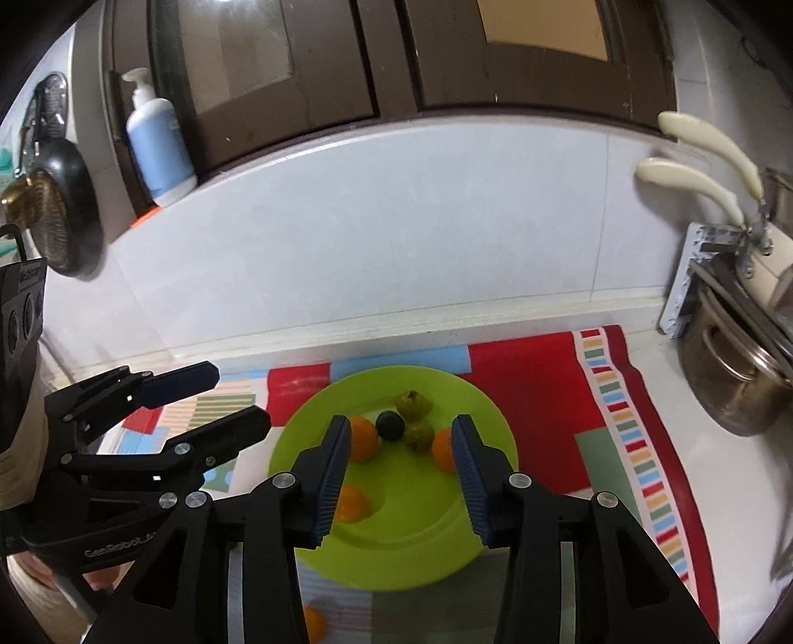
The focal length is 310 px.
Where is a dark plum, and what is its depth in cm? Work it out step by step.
Position in the image: (390, 424)
Opposite edges: (390, 410), (390, 442)
Span in pixels = 442 - 410 = 32 px
Physical span ≈ 2.9 cm
Depth = focal length · physical span / span in pixels = 310 · 2.9 / 32 = 28.1 cm
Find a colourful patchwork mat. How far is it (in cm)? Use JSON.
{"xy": [545, 366], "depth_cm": 30.0}
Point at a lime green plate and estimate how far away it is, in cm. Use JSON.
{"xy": [489, 422], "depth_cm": 25.3}
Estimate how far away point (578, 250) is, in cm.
27.2
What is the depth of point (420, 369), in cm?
31.2
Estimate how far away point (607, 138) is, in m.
0.189
